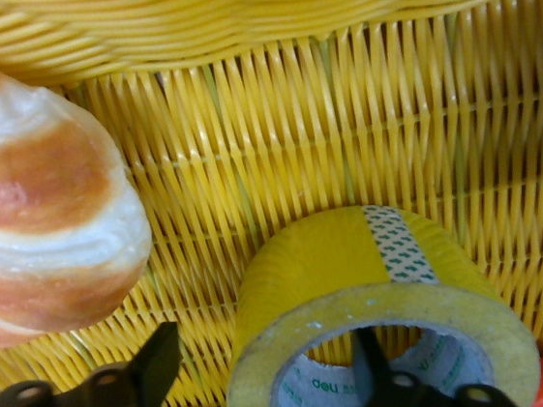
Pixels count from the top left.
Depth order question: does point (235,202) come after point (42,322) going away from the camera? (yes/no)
yes
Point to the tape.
(363,264)
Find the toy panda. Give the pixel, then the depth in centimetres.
The camera can't see the toy panda from here.
